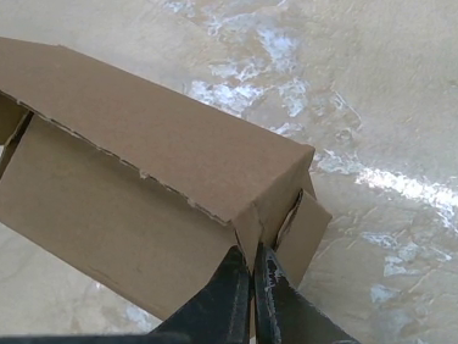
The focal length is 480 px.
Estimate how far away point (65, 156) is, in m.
0.171
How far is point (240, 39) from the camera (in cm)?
27.3
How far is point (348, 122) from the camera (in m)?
0.252
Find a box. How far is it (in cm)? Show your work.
Position in the image: (102, 186)
Edge pixels: (64, 258), (138, 77)
Size in the image = sqrt((138 - 64)^2 + (258 - 77)^2) = 196 px
Real size: about 6.9 cm
Depth = focal length * real size / size in the image = 480 * 6.9 / 196 = 16.9 cm
